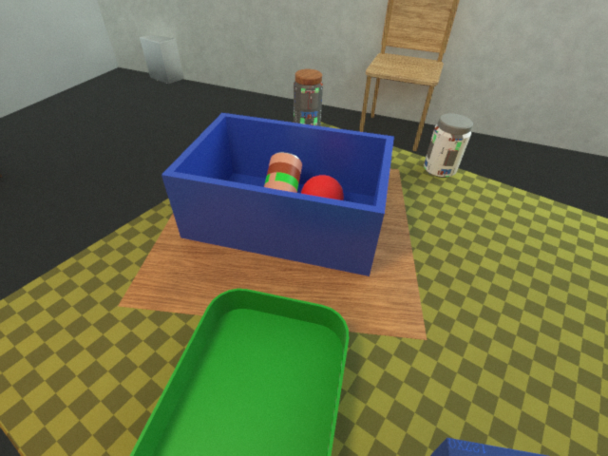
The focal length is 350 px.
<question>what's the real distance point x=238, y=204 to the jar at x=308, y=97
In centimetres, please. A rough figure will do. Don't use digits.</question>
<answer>thirty-five centimetres</answer>
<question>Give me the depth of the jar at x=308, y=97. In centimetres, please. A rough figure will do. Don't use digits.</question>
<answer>seventy-two centimetres</answer>
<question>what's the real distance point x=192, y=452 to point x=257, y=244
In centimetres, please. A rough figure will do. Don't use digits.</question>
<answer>twenty-seven centimetres</answer>
